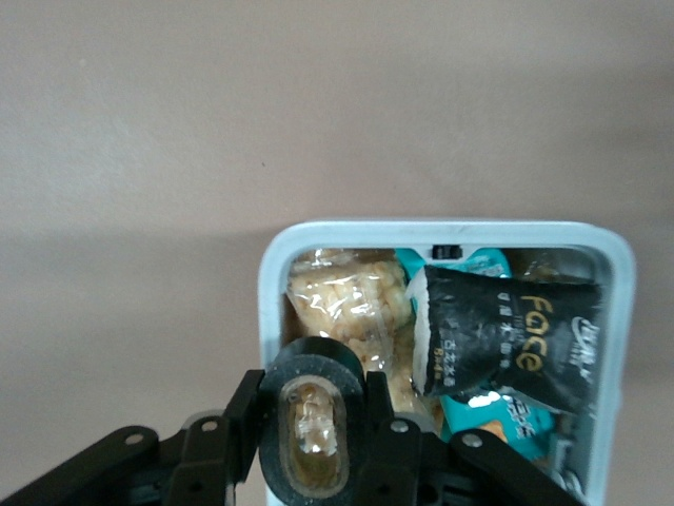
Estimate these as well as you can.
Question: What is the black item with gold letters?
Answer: A packaged item in a black wrapper

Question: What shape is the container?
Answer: It is a rectangle with rounded corners.

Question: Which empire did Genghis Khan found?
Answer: The Mongol Empire

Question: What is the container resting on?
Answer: It is on a plain, beige-grey surface.

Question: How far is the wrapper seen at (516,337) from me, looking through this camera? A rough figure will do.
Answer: approx. 16 centimeters

